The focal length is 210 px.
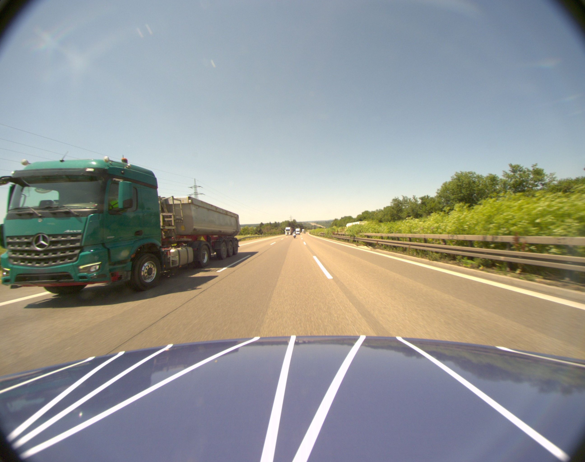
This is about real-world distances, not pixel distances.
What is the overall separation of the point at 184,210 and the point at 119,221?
141 inches

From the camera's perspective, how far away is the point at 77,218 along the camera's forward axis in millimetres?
4630

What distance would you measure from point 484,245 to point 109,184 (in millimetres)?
11242

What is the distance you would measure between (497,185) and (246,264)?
40741 millimetres

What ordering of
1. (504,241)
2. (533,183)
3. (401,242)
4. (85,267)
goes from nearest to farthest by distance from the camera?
1. (85,267)
2. (504,241)
3. (401,242)
4. (533,183)

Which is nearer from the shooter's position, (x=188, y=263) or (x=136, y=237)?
(x=136, y=237)

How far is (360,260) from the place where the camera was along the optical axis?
10759 millimetres

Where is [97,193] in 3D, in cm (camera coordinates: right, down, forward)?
(-635, -129, 664)

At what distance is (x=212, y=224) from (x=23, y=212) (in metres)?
6.37

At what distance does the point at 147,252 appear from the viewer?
6.59m

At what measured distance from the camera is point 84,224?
464cm

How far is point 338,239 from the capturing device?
3023 cm

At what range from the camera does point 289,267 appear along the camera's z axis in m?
9.56

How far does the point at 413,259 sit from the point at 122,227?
1099cm

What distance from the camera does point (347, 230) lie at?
24.2 meters

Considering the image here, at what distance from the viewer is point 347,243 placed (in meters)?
22.3

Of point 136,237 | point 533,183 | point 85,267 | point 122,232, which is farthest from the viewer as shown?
point 533,183

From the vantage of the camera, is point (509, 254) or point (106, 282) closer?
point (106, 282)

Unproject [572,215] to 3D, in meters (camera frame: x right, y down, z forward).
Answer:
(6.45, -0.42, 4.75)

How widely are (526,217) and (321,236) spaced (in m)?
40.8

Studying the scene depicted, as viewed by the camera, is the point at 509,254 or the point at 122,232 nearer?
the point at 122,232

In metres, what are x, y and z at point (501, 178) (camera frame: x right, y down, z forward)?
(31.15, -8.20, 30.76)

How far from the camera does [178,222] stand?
29.0 feet
